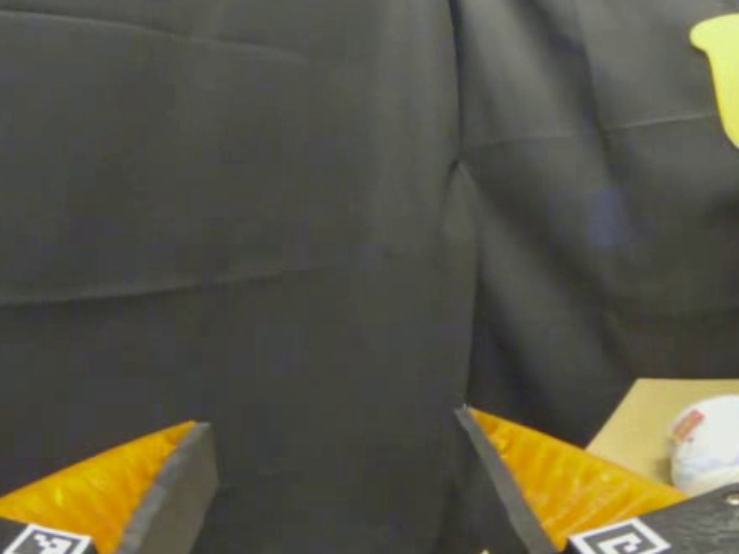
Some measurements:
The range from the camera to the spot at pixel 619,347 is 1.032 meters.
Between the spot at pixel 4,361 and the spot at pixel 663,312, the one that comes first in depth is the spot at pixel 4,361.
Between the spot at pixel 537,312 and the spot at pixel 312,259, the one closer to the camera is the spot at pixel 312,259.
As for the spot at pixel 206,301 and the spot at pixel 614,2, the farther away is the spot at pixel 614,2.
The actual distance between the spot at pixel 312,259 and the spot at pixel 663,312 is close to 0.690 meters.
